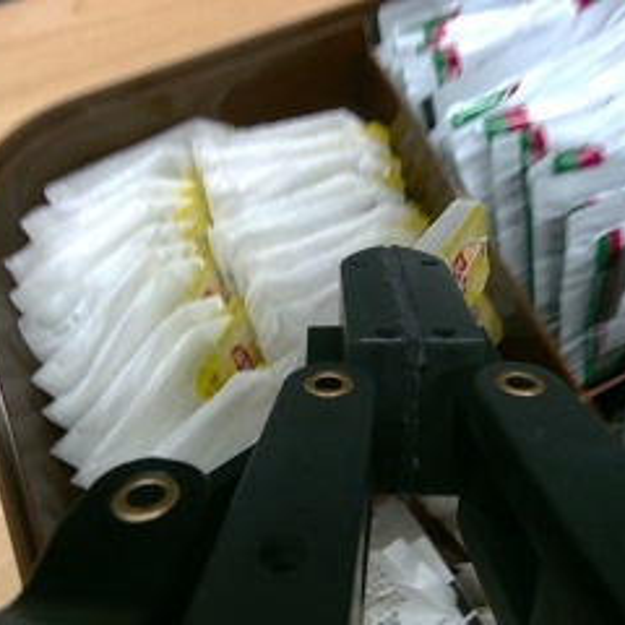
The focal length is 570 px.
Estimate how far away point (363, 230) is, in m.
0.17
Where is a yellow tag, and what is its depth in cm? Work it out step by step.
Pixel: (235, 355)
Edge pixels: (218, 347), (256, 364)
Size in pixels = sqrt((256 - 218)^2 + (364 - 347)^2) = 42 px
Physical size ≈ 1.2 cm
Distance = focal length * physical size / size in pixels = 570 * 1.2 / 42 = 16.3 cm
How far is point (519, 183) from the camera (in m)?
0.16
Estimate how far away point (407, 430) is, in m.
0.09
